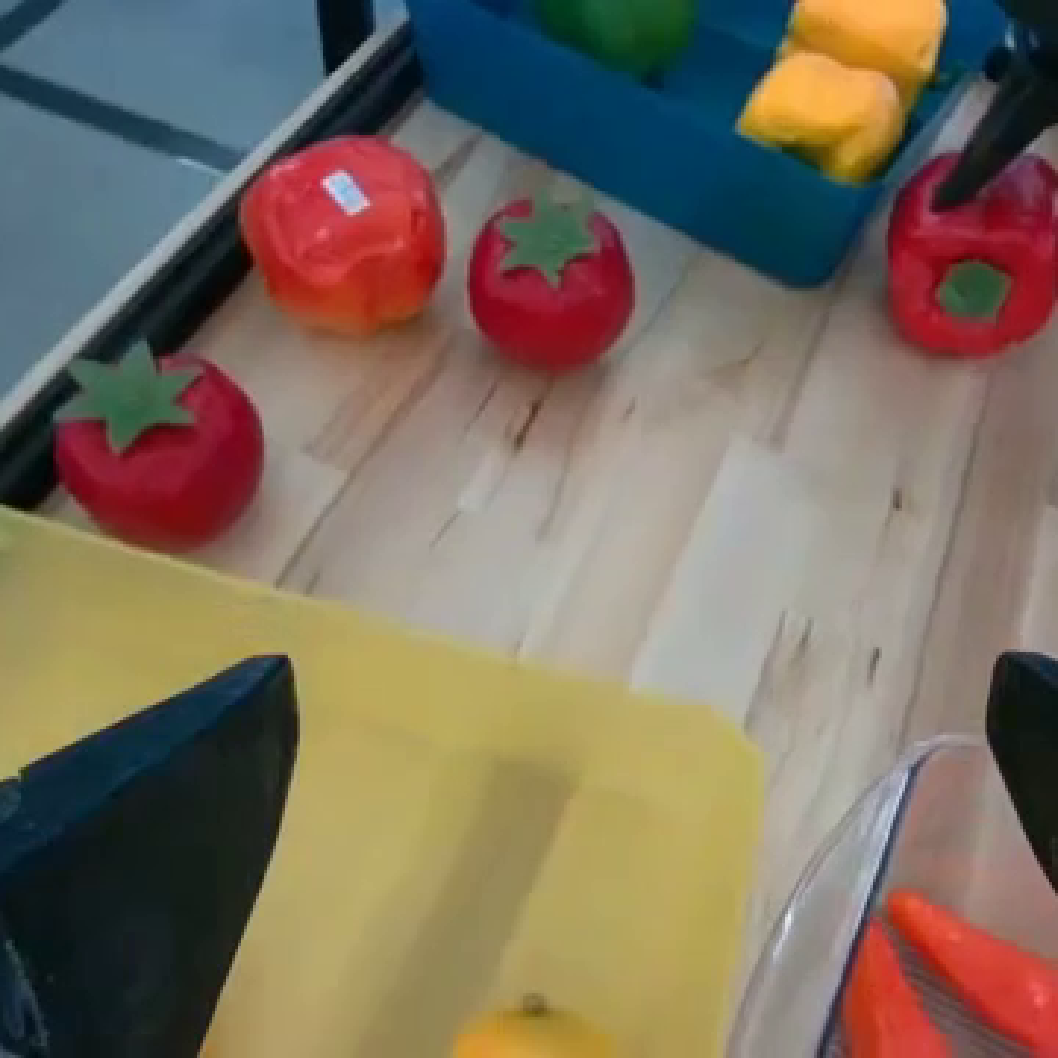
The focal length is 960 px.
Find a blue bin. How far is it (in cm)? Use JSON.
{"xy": [642, 136], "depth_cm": 42.6}
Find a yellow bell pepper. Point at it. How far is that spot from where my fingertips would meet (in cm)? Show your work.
Where the fingertips would meet: pixel (644, 705), depth: about 11.0 cm
Yellow bell pepper: pixel (824, 113), depth: about 41.3 cm
Ahead = object depth - fingertip depth = 41.3 - 11.0 = 30.3 cm
Right of the fingertips: about 10.7 cm
Down from the fingertips: about -20.4 cm
Straight-line distance = sqrt(ahead^2 + right^2 + down^2) = sqrt(30.3^2 + 10.7^2 + (-20.4)^2) = 38.1 cm
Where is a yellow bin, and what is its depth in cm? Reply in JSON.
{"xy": [518, 856], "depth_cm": 30.7}
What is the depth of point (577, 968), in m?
0.29
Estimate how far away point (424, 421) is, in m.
0.39
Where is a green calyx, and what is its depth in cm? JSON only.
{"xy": [124, 398], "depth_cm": 30.7}
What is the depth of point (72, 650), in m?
0.32
